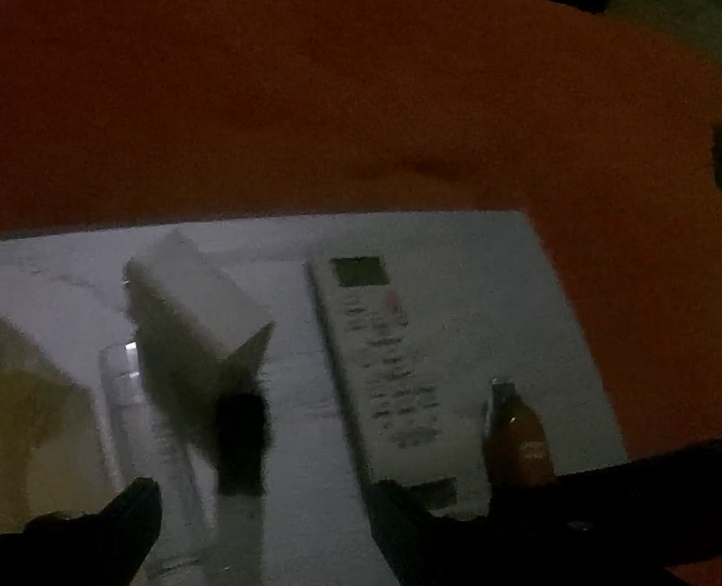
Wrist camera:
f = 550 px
<question>If you measured straight from point (625, 39) to the orange cloth at (199, 93) with a ruler, what would you get?
Options: 0.649 metres | 1.023 metres</question>
<answer>0.649 metres</answer>
<question>Tell me if the orange cloth at (199, 93) is nearer to the camera than 0.58 metres.
Options: Yes | No</question>
<answer>Yes</answer>
<question>Point (601, 55) from point (514, 206), distance?
Options: 0.853 metres | 0.389 metres</question>
<answer>0.389 metres</answer>
